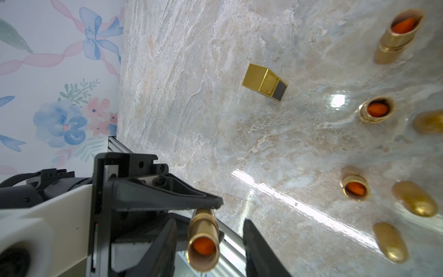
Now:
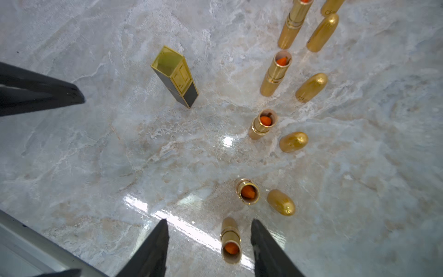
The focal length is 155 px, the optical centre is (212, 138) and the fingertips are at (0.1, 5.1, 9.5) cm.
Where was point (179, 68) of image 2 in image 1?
[265, 78]
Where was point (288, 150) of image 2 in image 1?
[430, 131]
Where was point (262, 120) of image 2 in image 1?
[371, 111]
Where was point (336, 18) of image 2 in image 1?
out of view
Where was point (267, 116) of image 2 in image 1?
[381, 103]
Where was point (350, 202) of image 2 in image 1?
out of view
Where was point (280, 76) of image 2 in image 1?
[406, 41]
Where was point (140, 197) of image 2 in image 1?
[247, 180]
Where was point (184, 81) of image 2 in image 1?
[271, 84]
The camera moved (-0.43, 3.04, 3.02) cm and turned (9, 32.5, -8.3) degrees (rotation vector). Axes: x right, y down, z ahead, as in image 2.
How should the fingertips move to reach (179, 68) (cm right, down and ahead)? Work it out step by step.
Match in image 1: (265, 78)
Lens distortion: small
Corrected for the turn = (265, 78) rotated by (-9, -32.5, 8.3) degrees = (180, 108)
Disparity in y = 108 − 68 = 40 px
Pixels from centre = 108 − 138 = -30 px
Depth = (focal length × move down − pixels from centre × move ahead) ÷ disparity = (155 × 3.04 − (-30) × 3.02) ÷ 40 = (471.2 − (-90.6)) ÷ 40 = 561.8 ÷ 40 = 14.0 cm
Right of the camera ≈ -3.0 cm
Down from the camera ≈ -6.0 cm
Offset = (right, down, depth) − fingertips = (-3.0, -6.0, 14.0) − (0.1, 5.1, 9.5) = (-3.1, -11.1, 4.5) cm
If I closed now, would that point be between the fingertips? no
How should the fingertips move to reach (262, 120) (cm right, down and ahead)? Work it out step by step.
Match in image 1: (371, 111)
Lens distortion: small
Corrected for the turn = (371, 111) rotated by (-9, -32.5, 8.3) degrees = (248, 151)
Disparity in y = 151 − 120 = 31 px
Pixels from centre = 151 − 138 = 13 px
Depth = (focal length × move down − pixels from centre × move ahead) ÷ disparity = (155 × 3.04 − 13 × 3.02) ÷ 31 = (471.2 − 39.26) ÷ 31 = 431.94 ÷ 31 = 13.9 cm
Right of the camera = (x − centre x) × depth ÷ focal length = (262 − 212) × 13.9 ÷ 155 = 4.5 cm
Down from the camera = (y − centre y) × depth ÷ focal length = (120 − 138) × 13.9 ÷ 155 = -1.6 cm
Offset = (right, down, depth) − fingertips = (4.5, -1.6, 13.9) − (0.1, 5.1, 9.5) = (4.4, -6.7, 4.4) cm
If I closed now, would that point be between the fingertips? no
